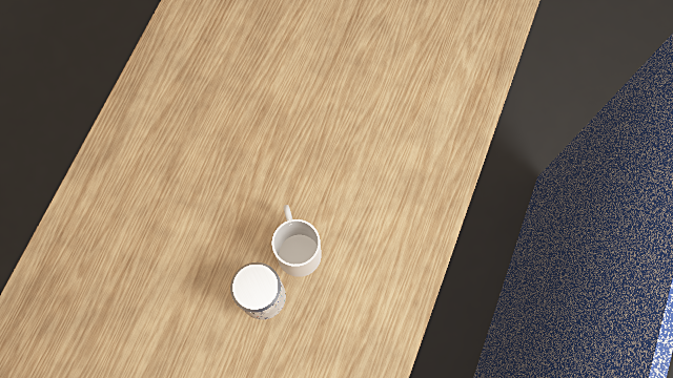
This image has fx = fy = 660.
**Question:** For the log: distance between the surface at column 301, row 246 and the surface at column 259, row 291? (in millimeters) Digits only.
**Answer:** 150

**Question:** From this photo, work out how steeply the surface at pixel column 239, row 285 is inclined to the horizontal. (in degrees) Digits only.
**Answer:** 1

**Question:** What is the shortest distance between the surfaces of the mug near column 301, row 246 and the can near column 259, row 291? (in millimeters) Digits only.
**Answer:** 17

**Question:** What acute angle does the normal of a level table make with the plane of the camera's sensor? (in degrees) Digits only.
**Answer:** 73

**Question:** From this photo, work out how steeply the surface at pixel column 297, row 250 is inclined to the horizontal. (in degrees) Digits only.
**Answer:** 0

